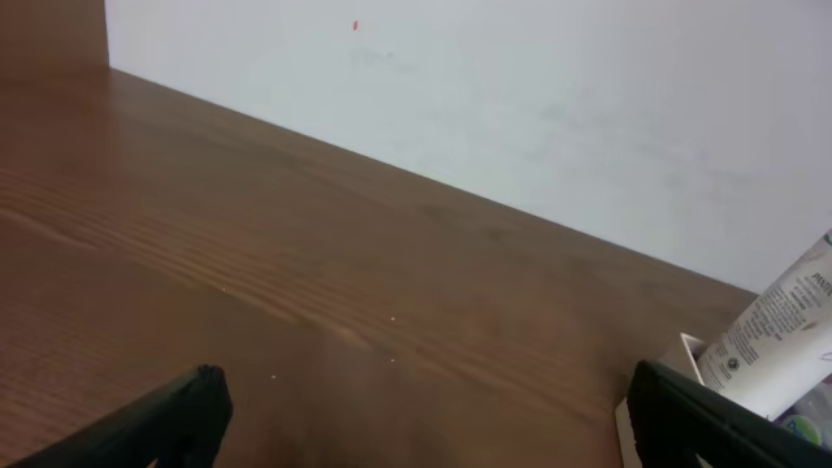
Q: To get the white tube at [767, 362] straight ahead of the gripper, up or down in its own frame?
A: Down
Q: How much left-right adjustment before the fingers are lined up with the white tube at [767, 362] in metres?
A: Right 0.193 meters
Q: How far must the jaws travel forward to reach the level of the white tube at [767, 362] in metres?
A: About 0.106 meters
